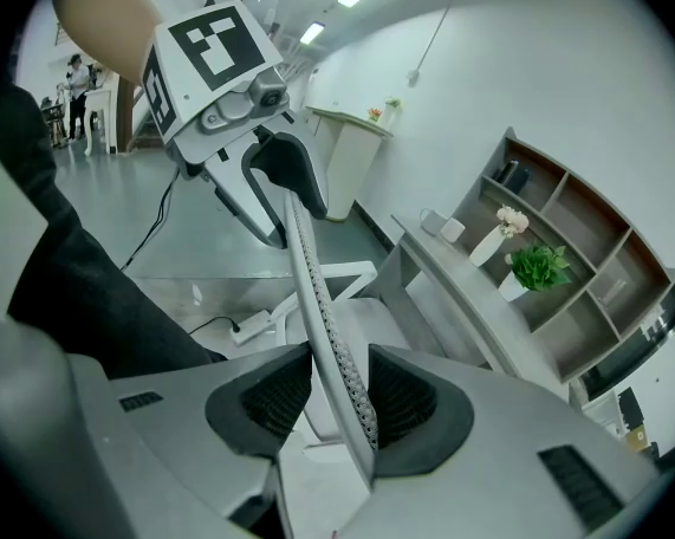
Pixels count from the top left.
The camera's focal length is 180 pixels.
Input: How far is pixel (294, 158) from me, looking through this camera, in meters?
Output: around 0.157 m
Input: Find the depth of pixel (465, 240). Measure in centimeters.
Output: around 80.5 cm
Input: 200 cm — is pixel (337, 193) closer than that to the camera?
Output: yes
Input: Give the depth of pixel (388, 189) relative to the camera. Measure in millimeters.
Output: around 1303 mm
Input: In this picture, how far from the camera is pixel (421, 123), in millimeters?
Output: around 946 mm
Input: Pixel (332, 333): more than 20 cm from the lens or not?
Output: no
